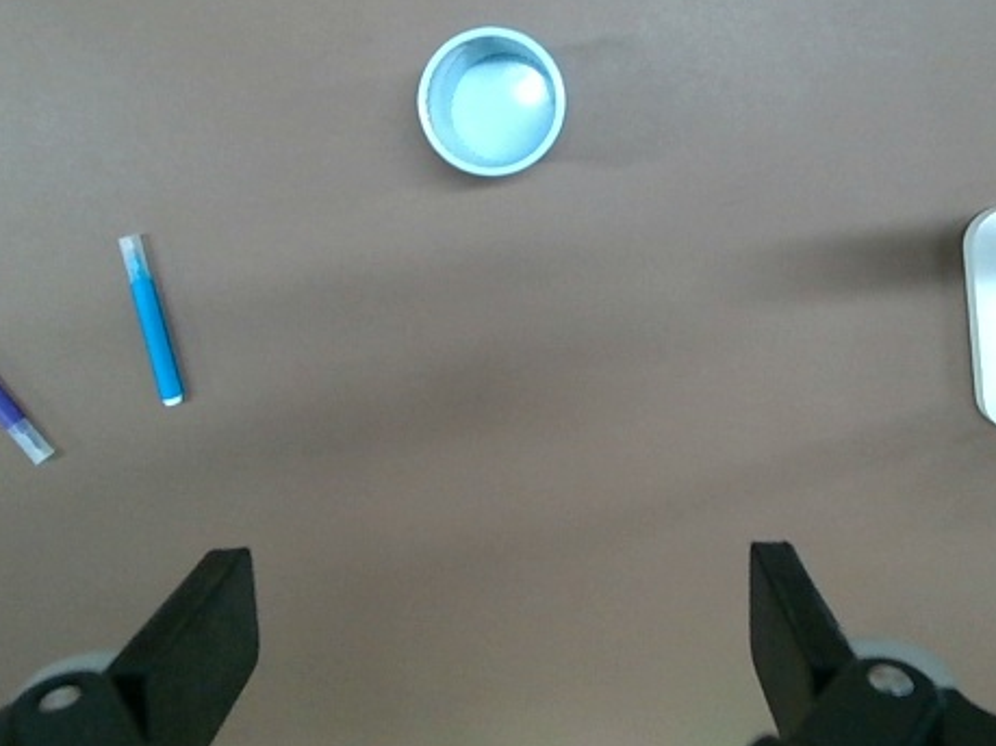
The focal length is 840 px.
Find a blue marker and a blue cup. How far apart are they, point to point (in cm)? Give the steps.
Blue marker: at (150, 319), depth ≈ 62.5 cm
Blue cup: at (491, 105), depth ≈ 60.4 cm
Offset across the image ≈ 30.1 cm
Depth offset = 62.5 - 60.4 = 2.1 cm
Straight-line distance = sqrt(offset across the image^2 + depth offset^2) = sqrt(30.1^2 + 2.1^2) = 30.2 cm
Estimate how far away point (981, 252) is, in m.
0.600
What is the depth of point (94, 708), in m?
0.101
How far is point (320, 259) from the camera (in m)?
0.627
